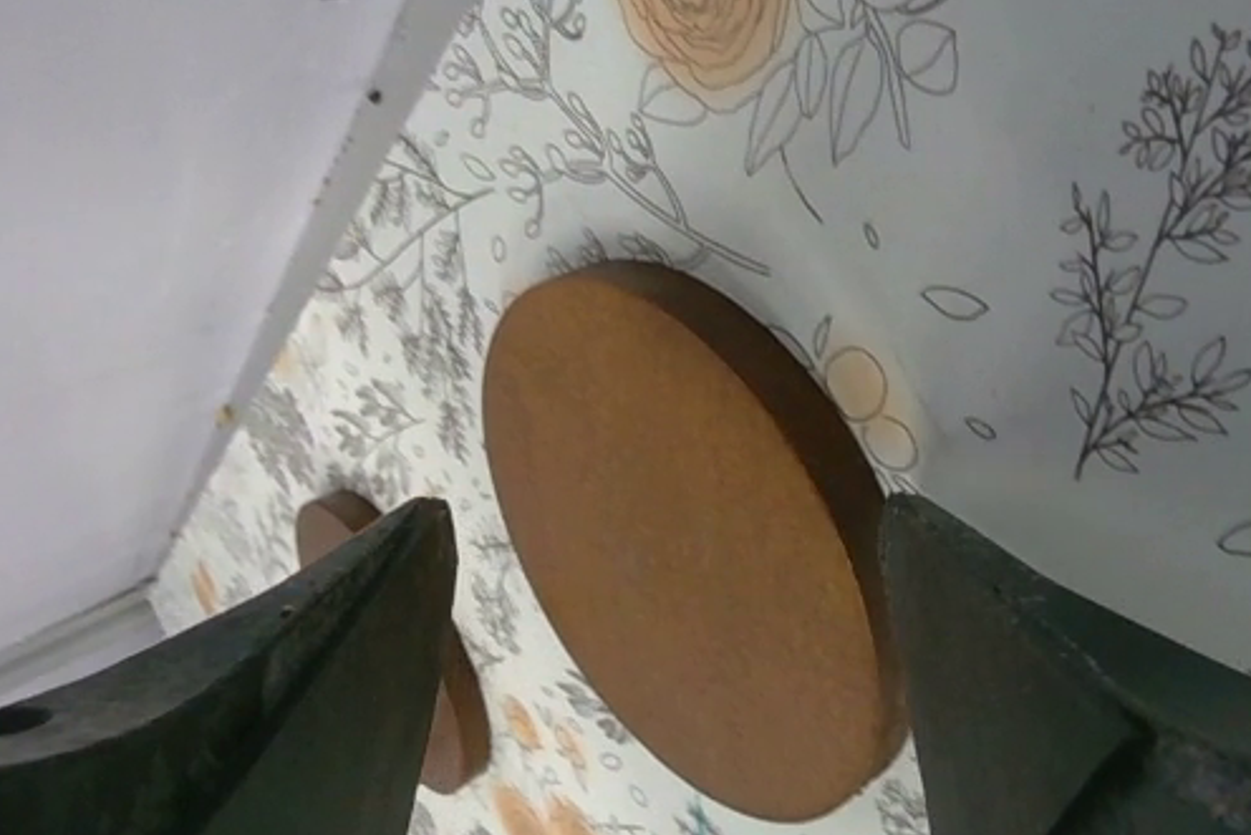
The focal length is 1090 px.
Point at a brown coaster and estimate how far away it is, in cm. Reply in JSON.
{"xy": [682, 472], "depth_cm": 18.4}
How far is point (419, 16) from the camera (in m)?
0.23
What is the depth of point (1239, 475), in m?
0.12
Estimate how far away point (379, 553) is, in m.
0.12
